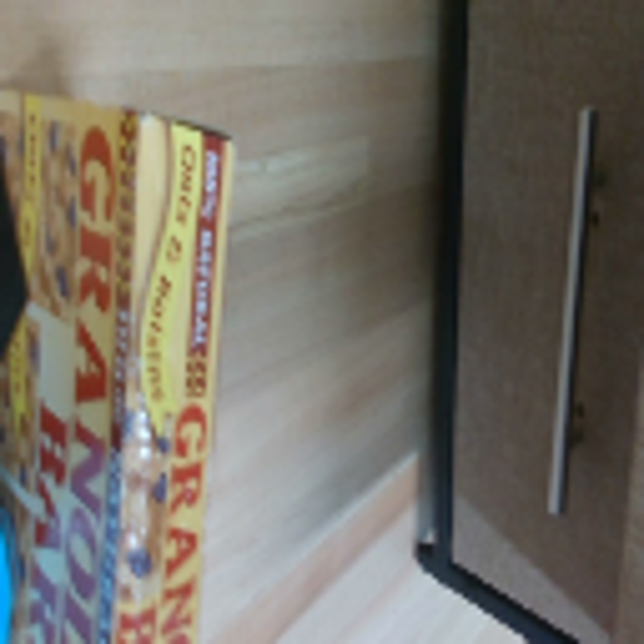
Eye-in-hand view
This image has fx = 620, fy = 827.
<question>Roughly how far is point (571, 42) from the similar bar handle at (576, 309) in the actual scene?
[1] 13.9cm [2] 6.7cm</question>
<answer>1</answer>
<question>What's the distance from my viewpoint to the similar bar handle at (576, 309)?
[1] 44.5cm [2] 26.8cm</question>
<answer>1</answer>
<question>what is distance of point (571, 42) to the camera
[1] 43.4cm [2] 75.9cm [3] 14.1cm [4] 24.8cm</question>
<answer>1</answer>
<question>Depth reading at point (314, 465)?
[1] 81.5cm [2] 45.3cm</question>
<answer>2</answer>
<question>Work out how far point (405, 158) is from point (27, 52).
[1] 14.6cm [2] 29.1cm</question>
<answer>2</answer>
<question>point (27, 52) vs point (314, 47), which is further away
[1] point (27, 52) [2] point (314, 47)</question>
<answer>2</answer>
